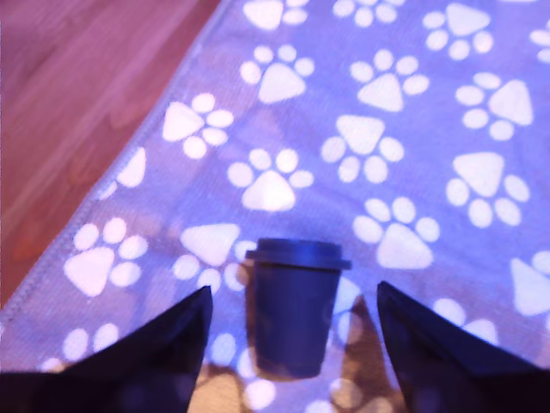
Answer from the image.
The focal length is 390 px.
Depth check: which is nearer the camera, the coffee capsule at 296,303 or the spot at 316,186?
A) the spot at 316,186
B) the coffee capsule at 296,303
B) the coffee capsule at 296,303
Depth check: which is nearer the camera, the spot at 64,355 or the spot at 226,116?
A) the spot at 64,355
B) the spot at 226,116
A) the spot at 64,355
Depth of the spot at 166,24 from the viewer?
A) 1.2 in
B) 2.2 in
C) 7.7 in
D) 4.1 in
C) 7.7 in
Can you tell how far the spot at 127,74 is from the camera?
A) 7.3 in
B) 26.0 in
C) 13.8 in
A) 7.3 in
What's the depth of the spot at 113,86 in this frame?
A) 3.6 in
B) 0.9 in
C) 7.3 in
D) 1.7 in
C) 7.3 in
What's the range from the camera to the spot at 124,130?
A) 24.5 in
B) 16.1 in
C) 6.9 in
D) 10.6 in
C) 6.9 in
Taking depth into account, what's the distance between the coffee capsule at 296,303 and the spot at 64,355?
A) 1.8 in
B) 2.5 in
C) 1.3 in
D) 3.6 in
D) 3.6 in
